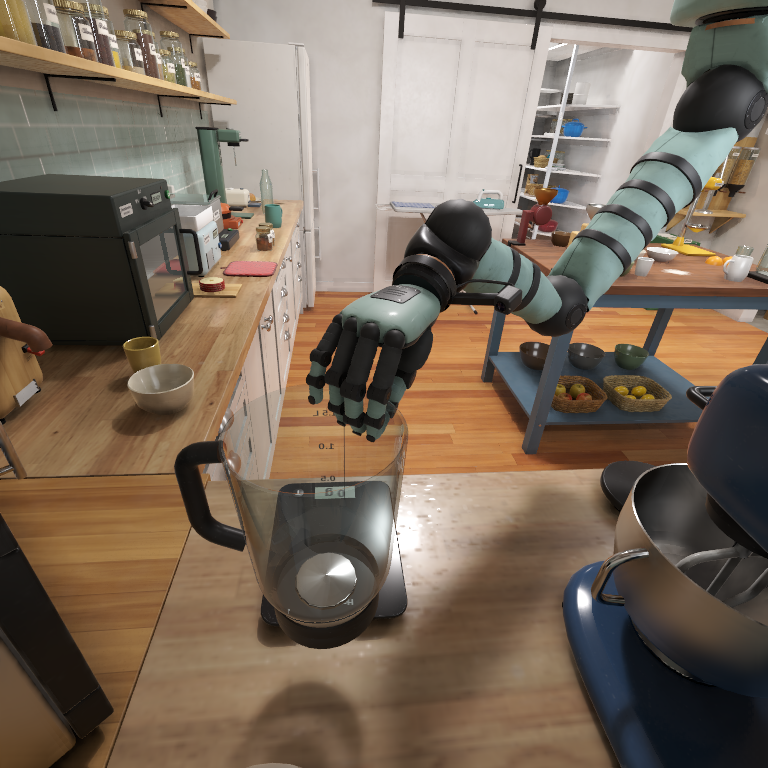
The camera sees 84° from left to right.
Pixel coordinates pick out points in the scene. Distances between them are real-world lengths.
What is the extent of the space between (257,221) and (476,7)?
2.46 metres

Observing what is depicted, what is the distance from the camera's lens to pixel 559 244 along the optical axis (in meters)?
2.30

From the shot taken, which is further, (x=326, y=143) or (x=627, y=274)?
(x=326, y=143)

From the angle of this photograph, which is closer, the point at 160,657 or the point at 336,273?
the point at 160,657

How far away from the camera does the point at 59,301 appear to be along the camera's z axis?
0.97m

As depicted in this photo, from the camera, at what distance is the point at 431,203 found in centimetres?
368.4

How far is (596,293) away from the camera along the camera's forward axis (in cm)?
66.1

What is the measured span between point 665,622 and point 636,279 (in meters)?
1.79

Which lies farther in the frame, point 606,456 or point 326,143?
point 326,143

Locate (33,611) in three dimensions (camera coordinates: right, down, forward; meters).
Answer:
(-0.248, 0.161, 0.302)

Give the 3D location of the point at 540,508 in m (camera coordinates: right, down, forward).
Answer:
(0.244, 0.194, 0.664)

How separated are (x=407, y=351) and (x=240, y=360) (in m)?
0.77

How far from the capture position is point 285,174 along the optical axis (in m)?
3.17

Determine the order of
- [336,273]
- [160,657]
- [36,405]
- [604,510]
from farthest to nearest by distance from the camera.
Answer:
[336,273], [36,405], [604,510], [160,657]

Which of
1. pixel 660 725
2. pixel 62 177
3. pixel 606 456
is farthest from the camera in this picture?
pixel 606 456

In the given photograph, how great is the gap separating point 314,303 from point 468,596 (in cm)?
361.7

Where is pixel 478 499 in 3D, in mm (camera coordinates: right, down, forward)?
(149, 182, 674)

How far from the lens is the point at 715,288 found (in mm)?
1786

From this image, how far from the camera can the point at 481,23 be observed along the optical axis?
3.22m

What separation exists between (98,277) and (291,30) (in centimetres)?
327.8

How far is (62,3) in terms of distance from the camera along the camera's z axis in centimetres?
111.7

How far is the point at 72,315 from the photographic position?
98.9 centimetres

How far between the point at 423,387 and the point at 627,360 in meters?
1.25
